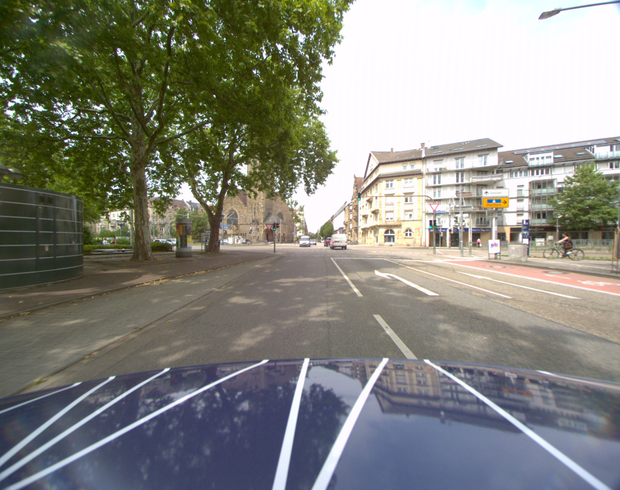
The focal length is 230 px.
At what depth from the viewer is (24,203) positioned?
20.0ft

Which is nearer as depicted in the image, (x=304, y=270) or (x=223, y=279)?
(x=223, y=279)

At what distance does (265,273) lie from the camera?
11343 mm

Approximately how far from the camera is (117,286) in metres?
7.84

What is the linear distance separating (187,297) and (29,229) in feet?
14.6

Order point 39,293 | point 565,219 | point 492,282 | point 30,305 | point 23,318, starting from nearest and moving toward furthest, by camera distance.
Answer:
point 23,318 → point 30,305 → point 39,293 → point 492,282 → point 565,219

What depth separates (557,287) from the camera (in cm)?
796

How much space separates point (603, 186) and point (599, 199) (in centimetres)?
318

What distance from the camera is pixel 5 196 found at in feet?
19.0

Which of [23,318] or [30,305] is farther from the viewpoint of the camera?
[30,305]

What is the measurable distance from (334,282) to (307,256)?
12226 millimetres

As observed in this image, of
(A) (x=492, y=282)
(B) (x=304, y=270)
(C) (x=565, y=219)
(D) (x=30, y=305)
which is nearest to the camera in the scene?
(D) (x=30, y=305)

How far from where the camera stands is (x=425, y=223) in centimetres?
4884

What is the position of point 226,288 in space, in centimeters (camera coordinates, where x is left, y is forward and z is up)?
(293, 810, -152)

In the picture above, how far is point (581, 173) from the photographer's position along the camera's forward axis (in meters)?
38.1

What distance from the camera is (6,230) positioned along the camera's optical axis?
582 centimetres

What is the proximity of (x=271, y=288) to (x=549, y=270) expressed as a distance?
40.5ft

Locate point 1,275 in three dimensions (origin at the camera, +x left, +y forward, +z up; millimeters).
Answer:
(7739, 5747, -771)

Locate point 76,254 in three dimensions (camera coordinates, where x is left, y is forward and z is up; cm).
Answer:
(775, 762, -32)

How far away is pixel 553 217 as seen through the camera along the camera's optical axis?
138 feet

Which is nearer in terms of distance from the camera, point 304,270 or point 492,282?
point 492,282

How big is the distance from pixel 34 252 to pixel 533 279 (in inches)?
657

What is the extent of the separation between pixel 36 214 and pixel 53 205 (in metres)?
0.53
